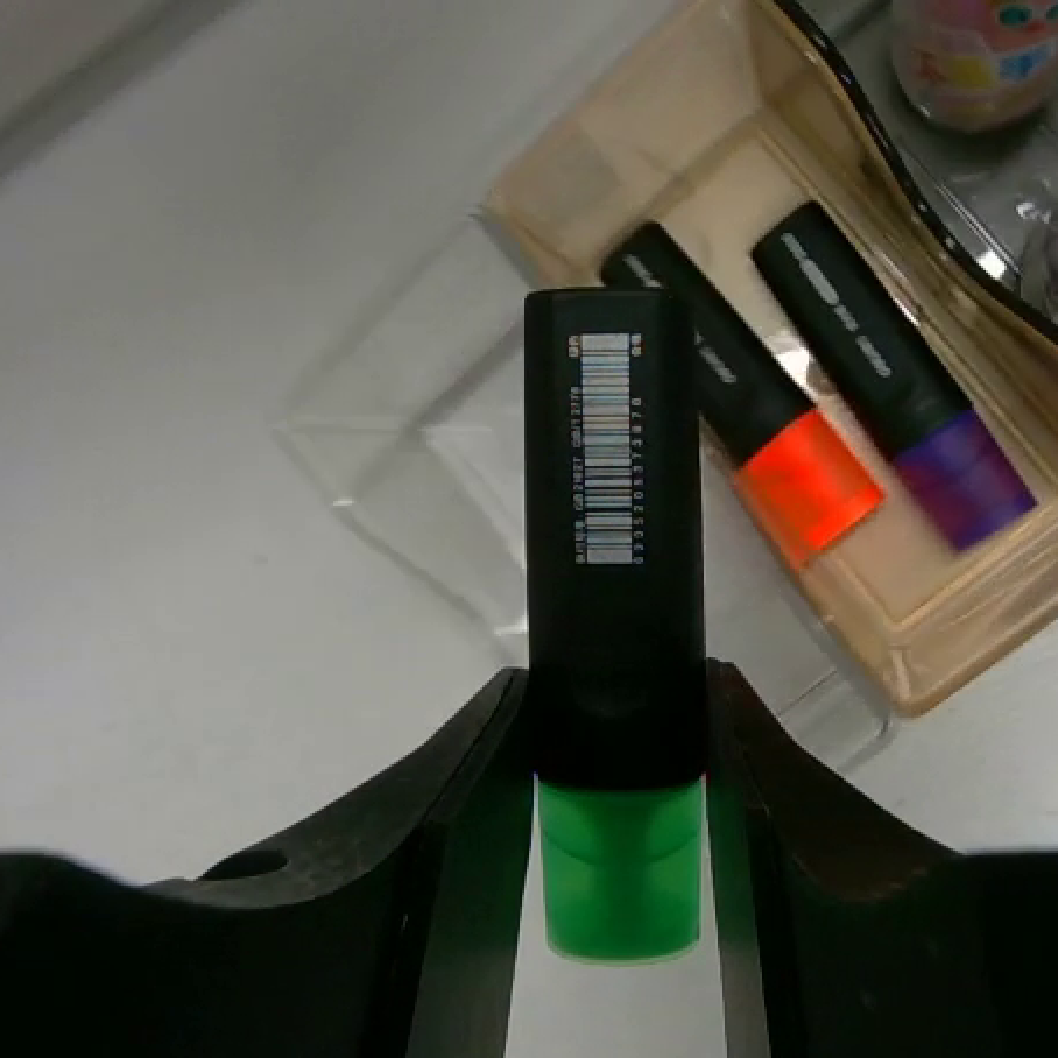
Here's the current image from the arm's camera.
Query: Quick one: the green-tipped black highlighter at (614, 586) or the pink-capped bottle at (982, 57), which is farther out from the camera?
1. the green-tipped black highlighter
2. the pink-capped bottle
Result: 2.
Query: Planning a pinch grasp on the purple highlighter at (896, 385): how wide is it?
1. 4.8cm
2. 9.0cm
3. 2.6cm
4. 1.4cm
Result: 3.
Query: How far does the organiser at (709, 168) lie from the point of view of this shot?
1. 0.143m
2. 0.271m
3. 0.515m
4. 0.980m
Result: 2.
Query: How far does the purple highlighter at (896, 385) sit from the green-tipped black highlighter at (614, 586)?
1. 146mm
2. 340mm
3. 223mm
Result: 1.
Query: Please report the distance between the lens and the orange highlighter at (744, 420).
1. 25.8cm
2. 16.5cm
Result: 1.
